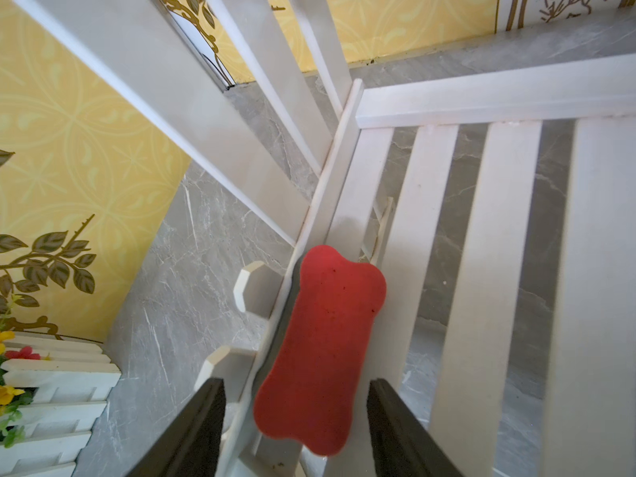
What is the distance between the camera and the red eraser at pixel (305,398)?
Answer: 10.2 centimeters.
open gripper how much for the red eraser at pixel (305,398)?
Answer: My estimate is 3.2 centimeters.
